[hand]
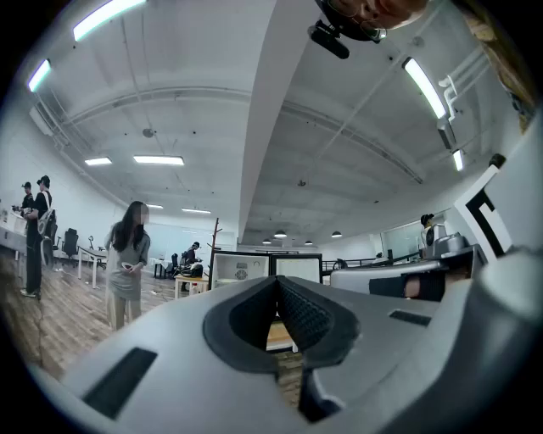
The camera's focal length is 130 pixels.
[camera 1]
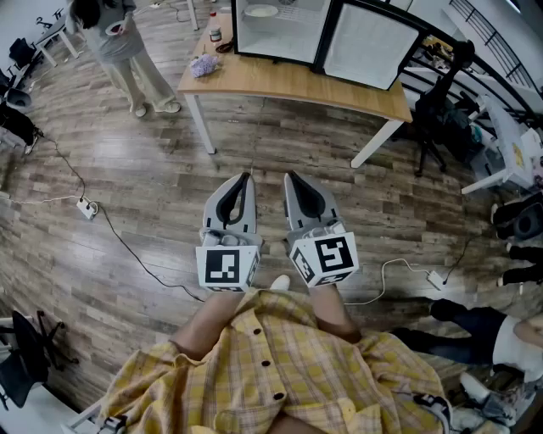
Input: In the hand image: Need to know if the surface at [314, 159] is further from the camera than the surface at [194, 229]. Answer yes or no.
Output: no
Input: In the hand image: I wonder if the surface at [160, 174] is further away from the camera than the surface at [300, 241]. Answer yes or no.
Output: no
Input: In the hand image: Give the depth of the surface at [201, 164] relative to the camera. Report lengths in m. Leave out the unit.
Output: 3.23
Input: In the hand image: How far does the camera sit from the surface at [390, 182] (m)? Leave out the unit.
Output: 3.54
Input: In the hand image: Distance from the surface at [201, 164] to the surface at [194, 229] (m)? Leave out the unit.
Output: 2.95
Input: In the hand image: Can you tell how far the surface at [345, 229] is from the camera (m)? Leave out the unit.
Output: 5.99
